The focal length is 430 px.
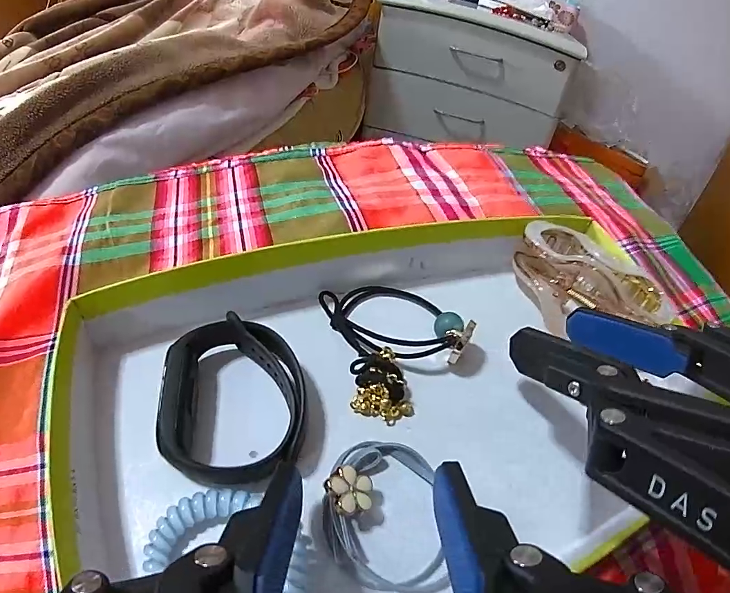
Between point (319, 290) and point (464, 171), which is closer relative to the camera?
point (319, 290)

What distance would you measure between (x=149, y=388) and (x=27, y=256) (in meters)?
0.134

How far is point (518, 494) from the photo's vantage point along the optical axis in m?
0.140

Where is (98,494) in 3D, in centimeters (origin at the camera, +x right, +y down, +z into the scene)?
(-9.6, 6.6, 11.7)

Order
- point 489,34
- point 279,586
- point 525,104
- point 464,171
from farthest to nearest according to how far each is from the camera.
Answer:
1. point 525,104
2. point 489,34
3. point 464,171
4. point 279,586

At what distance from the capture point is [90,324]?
5.95 inches

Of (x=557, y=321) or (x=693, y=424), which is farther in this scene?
(x=557, y=321)

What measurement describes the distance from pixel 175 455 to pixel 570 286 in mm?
184

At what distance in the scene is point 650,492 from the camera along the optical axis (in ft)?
0.239

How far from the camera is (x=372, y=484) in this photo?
13.8 centimetres

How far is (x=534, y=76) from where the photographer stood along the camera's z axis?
0.694m

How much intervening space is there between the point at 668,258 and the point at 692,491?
11.20 inches

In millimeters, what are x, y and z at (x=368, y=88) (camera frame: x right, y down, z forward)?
(6, -438, 814)

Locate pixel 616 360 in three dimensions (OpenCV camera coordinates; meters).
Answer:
(0.084, 0.018, 0.123)

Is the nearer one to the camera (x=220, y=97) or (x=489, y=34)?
(x=220, y=97)

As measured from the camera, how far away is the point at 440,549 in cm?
12.3

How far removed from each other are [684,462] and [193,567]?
107mm

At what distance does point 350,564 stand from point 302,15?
0.781 metres

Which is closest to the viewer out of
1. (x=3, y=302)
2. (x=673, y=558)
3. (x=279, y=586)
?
(x=279, y=586)

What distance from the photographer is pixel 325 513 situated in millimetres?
129

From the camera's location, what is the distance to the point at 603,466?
86mm

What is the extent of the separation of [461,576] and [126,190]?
0.276m

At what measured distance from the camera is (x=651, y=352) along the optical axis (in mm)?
141
